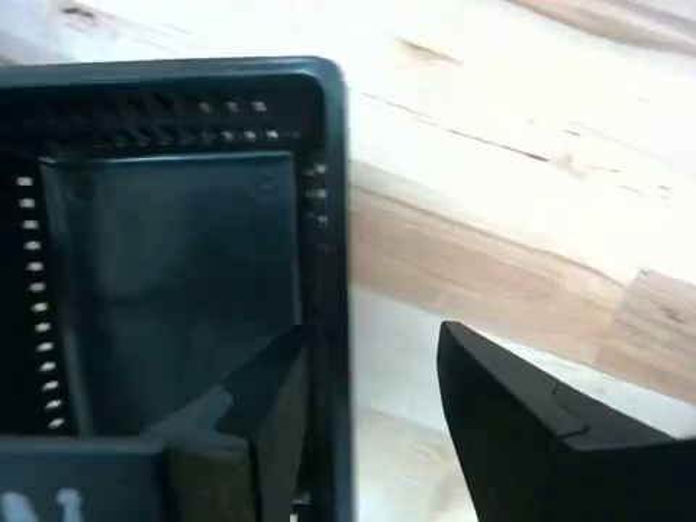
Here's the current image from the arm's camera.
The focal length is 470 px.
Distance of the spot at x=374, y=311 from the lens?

~179 millimetres

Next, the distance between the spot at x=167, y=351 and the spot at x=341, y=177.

~111 millimetres

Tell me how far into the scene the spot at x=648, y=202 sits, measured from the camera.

~177 millimetres

